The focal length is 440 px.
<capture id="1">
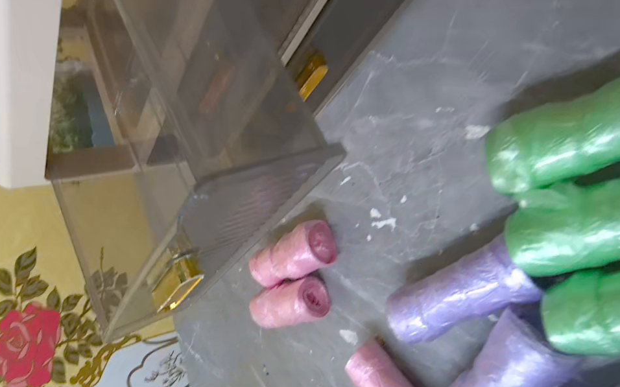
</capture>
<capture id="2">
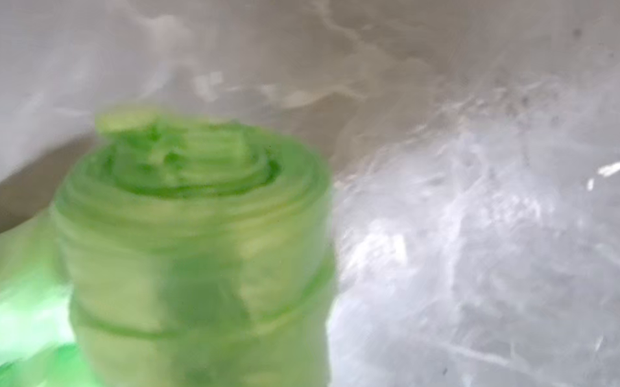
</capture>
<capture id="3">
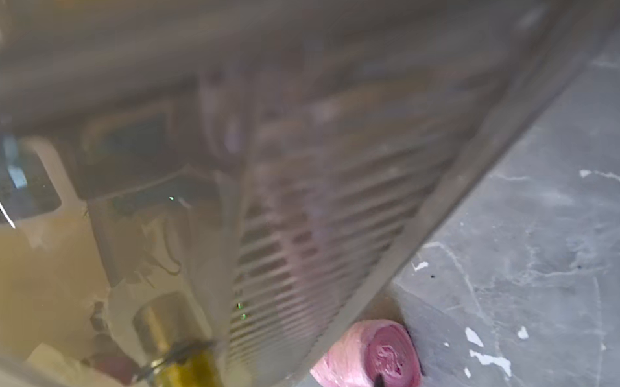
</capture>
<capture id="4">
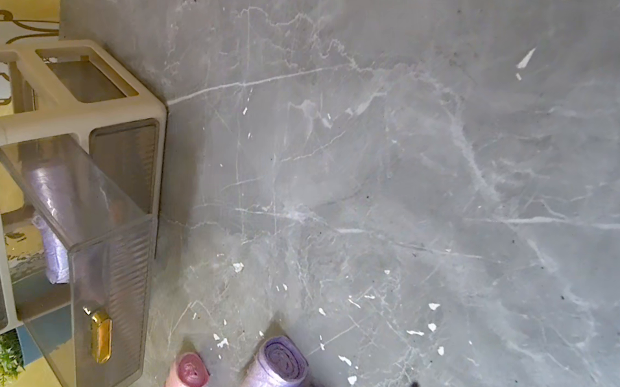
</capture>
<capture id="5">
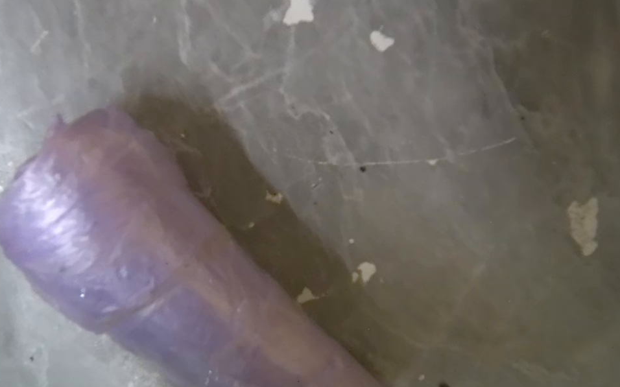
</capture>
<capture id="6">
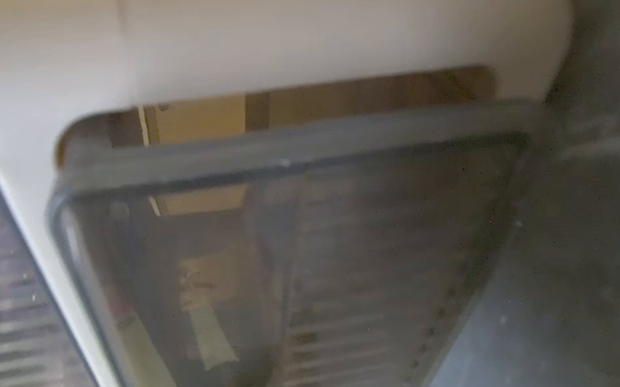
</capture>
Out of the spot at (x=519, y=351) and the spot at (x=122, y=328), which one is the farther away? The spot at (x=519, y=351).
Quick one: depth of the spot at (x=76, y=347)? 3.1in.
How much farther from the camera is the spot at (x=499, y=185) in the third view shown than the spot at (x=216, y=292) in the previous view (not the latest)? 3.3in.
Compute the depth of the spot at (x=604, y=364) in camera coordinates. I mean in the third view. 6.2in.
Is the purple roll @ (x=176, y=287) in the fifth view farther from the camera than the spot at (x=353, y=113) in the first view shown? No.
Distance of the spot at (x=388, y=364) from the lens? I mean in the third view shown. 9.8in.
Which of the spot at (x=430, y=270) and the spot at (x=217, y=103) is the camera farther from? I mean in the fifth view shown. The spot at (x=430, y=270).
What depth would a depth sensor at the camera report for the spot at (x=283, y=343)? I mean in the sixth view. 3.5in.
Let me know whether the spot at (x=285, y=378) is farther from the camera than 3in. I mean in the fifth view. Yes.
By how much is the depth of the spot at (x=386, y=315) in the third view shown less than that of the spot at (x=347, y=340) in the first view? 5.4in.
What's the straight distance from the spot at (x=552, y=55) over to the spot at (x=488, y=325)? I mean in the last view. 2.5in.
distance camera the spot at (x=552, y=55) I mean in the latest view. 2.9in.
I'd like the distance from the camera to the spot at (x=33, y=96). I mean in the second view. 5.1in.
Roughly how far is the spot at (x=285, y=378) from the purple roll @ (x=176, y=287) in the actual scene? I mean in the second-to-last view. 1.3in.
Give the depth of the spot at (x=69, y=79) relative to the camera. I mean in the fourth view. 14.9in.
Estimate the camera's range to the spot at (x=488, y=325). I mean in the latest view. 4.5in.
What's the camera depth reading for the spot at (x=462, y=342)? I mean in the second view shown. 6.2in.
